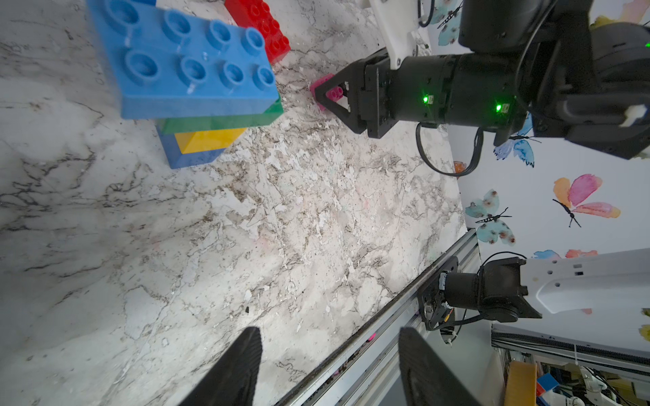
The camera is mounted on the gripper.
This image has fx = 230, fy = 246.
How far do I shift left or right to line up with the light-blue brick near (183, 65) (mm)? left by 54 mm
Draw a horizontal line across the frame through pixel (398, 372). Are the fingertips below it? no
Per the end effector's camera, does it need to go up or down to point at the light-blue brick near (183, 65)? up
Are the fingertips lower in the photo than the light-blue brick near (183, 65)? yes
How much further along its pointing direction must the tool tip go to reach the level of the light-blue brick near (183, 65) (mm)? ~37 mm
